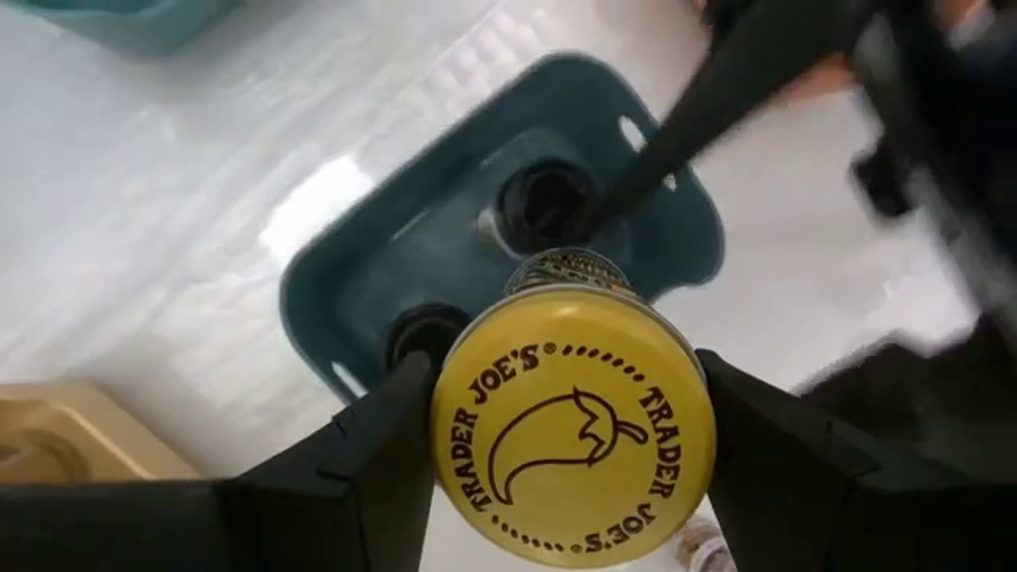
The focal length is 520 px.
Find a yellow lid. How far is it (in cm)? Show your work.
Location: (574, 439)
Edge pixels: (433, 426), (714, 426)
Size in the image = 714 - 433 = 281 px
Real size ≈ 4.5 cm
Depth = focal length × real size / size in the image = 520 × 4.5 / 281 = 8.3 cm
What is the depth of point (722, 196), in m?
0.361
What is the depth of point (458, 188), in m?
0.313
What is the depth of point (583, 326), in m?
0.078
